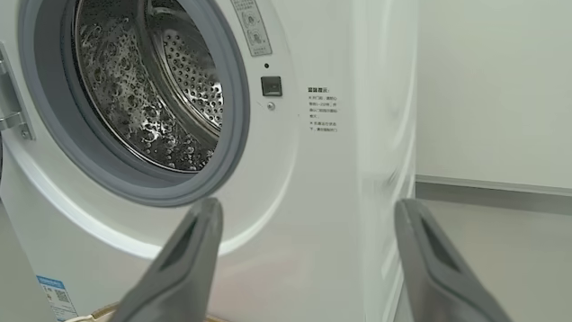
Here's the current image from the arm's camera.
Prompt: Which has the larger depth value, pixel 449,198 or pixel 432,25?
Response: pixel 449,198

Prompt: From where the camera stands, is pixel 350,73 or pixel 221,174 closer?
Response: pixel 350,73

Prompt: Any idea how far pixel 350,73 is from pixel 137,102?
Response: around 0.446 m

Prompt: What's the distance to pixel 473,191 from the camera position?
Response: around 1.277 m

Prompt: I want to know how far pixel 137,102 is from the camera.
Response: around 0.763 m

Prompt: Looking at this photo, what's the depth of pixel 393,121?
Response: around 0.672 m

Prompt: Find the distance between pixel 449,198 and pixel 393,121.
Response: around 0.669 m

